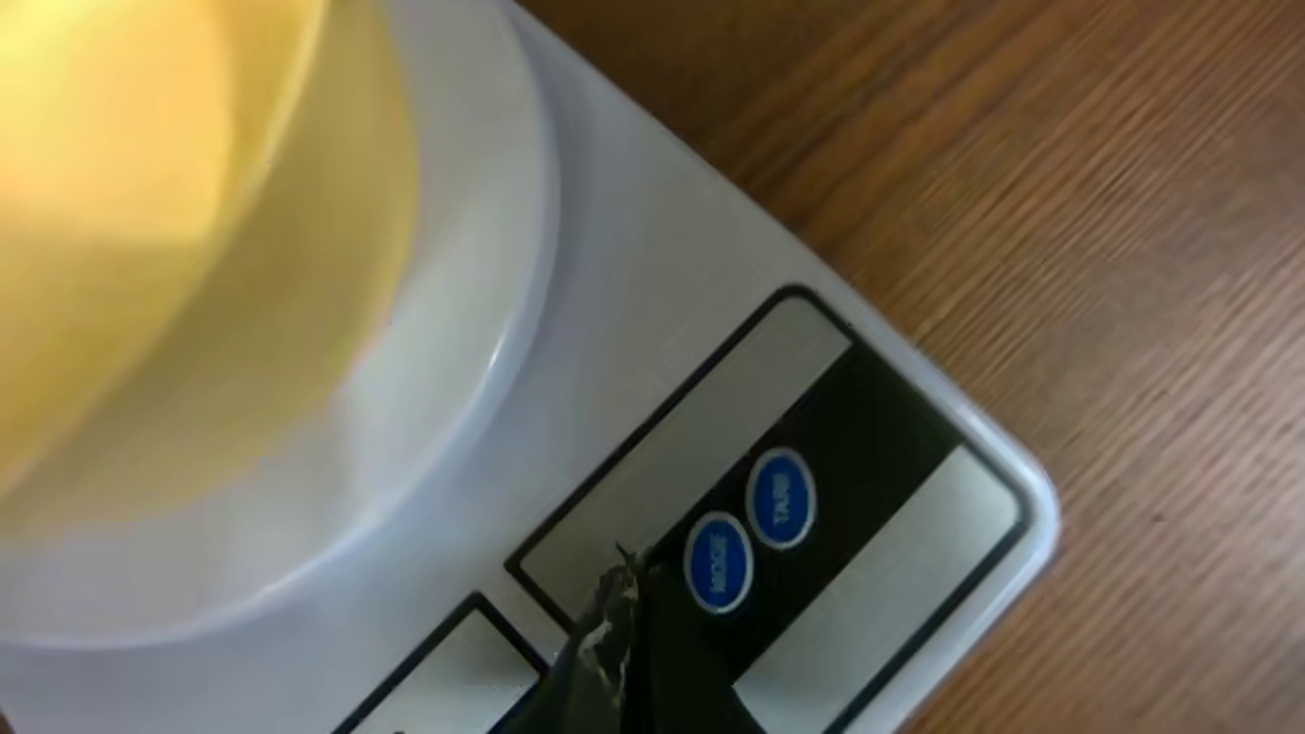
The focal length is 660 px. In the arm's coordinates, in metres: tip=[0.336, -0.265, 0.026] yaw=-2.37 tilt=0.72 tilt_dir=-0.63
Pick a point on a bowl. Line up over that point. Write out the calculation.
Bowl: pixel (164, 225)
Where the gripper would land: (671, 588)
Offset right in the picture ≈ -0.079 m
Offset up in the picture ≈ 0.058 m
Picture right, in the arm's axes = (cos(yaw), sin(yaw)) = (cos(-2.37), sin(-2.37)) = (-0.717, -0.697)
Picture up, in the arm's axes = (-sin(yaw), cos(yaw)) = (0.697, -0.717)
Move = offset right × picture right + offset up × picture up = -0.079 × (-0.717, -0.697) + 0.058 × (0.697, -0.717) = (0.097, 0.013) m
Goal = tip + move = (0.336, -0.265) + (0.097, 0.013) = (0.433, -0.252) m
Length of the move = √(0.097² + 0.013²) = 0.098 m
Lined up before the move (within 0.02 m)? 0.098 ≥ 0.02, so no
